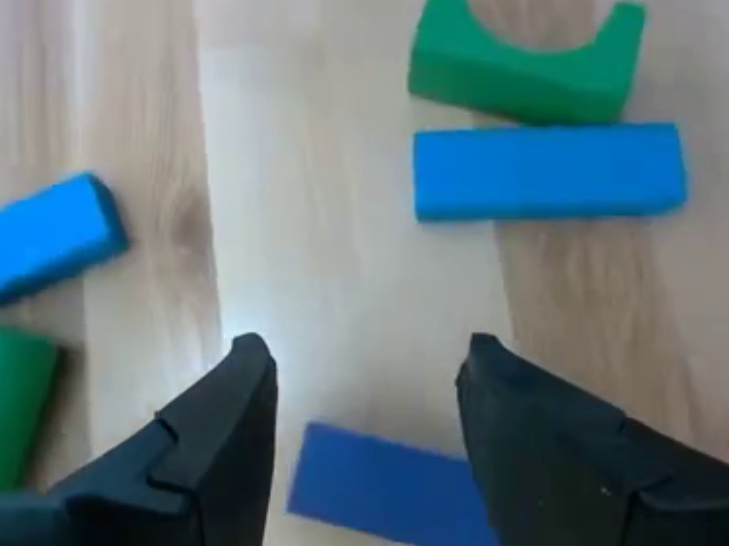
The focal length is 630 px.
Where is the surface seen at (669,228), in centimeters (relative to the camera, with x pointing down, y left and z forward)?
(-1.4, -9.1, 19.7)

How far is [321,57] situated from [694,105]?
119 mm

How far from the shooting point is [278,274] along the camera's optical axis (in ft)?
0.640

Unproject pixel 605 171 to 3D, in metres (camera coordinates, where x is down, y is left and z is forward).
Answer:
(-0.029, -0.068, 0.185)

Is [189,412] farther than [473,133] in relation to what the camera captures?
No

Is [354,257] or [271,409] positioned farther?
[354,257]

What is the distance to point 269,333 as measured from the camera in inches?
7.55

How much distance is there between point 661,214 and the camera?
0.649ft

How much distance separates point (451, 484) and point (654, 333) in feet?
0.246

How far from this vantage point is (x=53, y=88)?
0.207 meters

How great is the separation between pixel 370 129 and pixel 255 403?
0.455 feet

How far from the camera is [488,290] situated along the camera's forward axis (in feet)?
0.637

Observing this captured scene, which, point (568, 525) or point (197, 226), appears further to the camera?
point (197, 226)

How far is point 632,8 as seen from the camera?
179mm

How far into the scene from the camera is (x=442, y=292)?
7.64 inches

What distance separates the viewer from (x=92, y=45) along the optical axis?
0.210m

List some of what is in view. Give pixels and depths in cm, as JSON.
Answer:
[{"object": "dark blue bar", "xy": [391, 488], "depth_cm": 17.2}]
